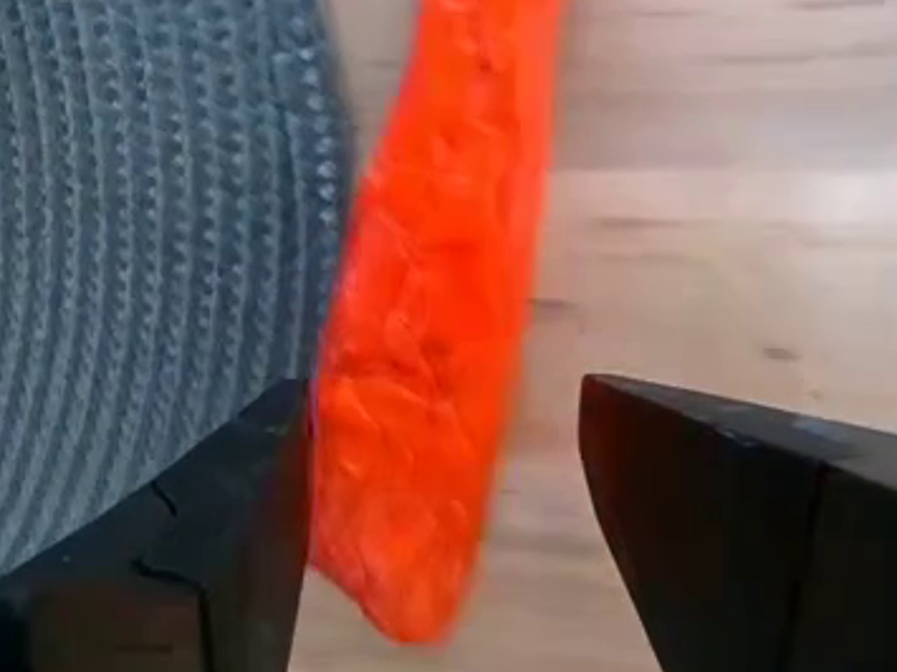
1. From the fingertips, how would one move along the gripper's axes to arrive at the red chili at [448, 269]?
0.0 inches left, then 0.7 inches up, then 0.3 inches forward.
